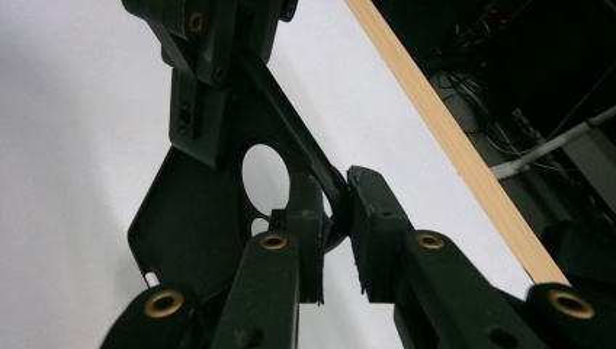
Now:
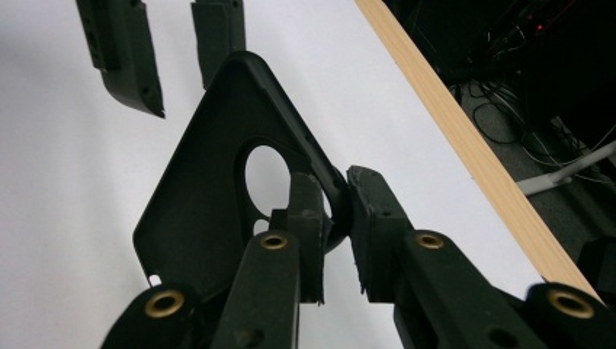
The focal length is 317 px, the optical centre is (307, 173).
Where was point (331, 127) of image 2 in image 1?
[324, 124]
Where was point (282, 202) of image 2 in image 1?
[280, 202]
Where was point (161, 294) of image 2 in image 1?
on the gripper
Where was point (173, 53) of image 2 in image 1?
[155, 44]
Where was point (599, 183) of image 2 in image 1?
[552, 170]
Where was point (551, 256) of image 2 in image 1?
[528, 246]
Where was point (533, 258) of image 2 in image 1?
[513, 248]
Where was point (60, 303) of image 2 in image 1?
[49, 327]
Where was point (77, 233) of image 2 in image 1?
[63, 248]
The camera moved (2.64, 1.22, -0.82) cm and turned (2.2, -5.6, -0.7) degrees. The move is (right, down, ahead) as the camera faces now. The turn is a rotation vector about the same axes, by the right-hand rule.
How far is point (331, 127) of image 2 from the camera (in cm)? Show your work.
Same point in image 1: (324, 124)
Lens distortion: small
Without the rotation = (324, 124) rotated by (-2.2, 5.6, 0.7) degrees = (356, 136)
Parallax in x = 356 - 331 = 25 px
Pixels from centre = 356 - 307 = 49 px
Depth = (focal length · move right - pixels from centre · move ahead) / parallax = (317 · 2.64 - 49 · (-0.82)) / 25 = (836.88 - (-40.18)) / 25 = 877.06 / 25 = 35.1 cm
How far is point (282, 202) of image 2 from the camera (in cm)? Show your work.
Same point in image 1: (280, 202)
Lens distortion: small
Without the rotation = (280, 202) rotated by (-2.2, 5.6, 0.7) degrees = (311, 214)
Parallax in x = 311 - 282 = 29 px
Pixels from centre = 311 - 307 = 4 px
Depth = (focal length · move right - pixels from centre · move ahead) / parallax = (317 · 2.64 - 4 · (-0.82)) / 29 = (836.88 - (-3.28)) / 29 = 840.16 / 29 = 29.0 cm
